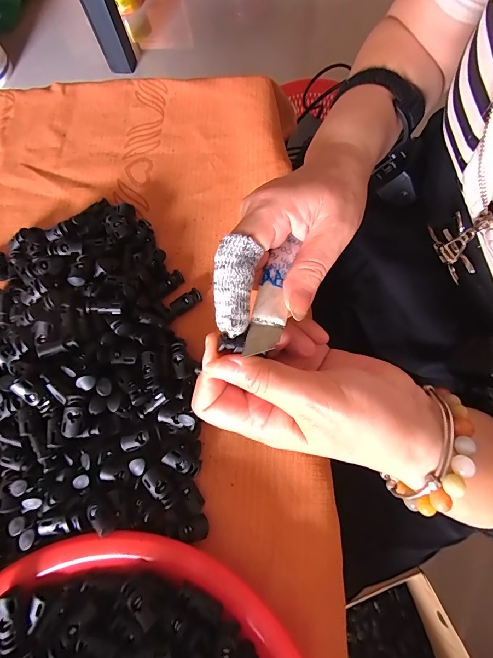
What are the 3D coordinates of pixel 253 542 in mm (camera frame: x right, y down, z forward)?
(5, 136, 242)

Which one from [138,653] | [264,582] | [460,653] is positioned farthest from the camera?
[460,653]

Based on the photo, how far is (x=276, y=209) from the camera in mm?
177

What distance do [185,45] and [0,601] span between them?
5.841 ft

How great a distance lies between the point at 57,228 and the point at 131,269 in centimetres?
8.1

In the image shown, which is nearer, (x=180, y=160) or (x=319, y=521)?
(x=319, y=521)

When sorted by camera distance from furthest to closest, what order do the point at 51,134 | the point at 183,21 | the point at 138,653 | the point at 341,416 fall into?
1. the point at 183,21
2. the point at 51,134
3. the point at 138,653
4. the point at 341,416

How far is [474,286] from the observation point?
0.777 ft

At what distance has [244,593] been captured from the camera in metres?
0.220

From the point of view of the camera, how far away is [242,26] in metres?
1.431

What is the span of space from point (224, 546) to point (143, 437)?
8.8cm

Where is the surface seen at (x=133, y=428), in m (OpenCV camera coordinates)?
(-0.079, 0.067, 0.252)

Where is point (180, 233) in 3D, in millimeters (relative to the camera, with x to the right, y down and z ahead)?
(-63, -95, 314)

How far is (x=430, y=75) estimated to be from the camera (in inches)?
9.85

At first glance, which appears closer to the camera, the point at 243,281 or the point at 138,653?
the point at 243,281

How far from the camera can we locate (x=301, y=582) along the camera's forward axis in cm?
23.8

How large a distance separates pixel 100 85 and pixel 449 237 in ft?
1.356

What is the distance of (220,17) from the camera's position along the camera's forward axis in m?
1.348

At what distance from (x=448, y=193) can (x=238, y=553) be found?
298mm

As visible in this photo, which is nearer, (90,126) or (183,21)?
(90,126)

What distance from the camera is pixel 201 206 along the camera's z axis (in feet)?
1.046

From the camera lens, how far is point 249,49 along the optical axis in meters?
1.466

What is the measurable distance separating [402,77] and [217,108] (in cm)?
19.9
